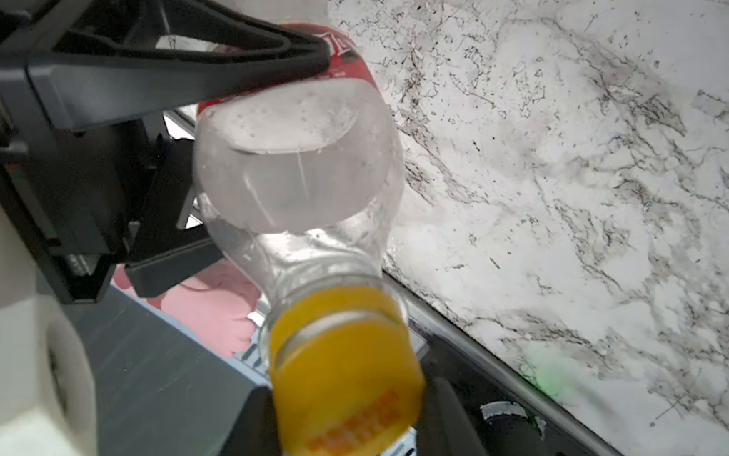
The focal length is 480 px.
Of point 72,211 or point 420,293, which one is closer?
point 72,211

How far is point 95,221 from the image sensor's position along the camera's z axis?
153 millimetres

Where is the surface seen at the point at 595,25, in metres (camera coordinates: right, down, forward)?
(0.154, -0.126, 0.304)

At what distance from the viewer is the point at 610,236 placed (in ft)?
1.204

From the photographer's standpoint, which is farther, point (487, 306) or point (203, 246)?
point (487, 306)

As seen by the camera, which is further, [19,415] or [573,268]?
[573,268]

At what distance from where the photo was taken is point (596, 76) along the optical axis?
0.318 meters

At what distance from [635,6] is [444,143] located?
15.1 cm

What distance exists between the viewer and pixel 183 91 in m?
0.130

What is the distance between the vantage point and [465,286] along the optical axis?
14.80 inches

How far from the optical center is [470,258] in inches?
14.44

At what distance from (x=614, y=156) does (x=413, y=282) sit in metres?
0.168

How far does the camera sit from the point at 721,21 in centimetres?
30.7

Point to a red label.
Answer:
(347,67)

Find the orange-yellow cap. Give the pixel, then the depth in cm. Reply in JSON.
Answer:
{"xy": [345, 387], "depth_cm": 8.5}

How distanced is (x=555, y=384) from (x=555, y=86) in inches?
9.02

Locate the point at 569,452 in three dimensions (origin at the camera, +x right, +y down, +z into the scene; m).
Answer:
(0.169, 0.167, 0.432)

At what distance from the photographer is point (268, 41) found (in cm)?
14.8

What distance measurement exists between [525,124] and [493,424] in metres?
0.229
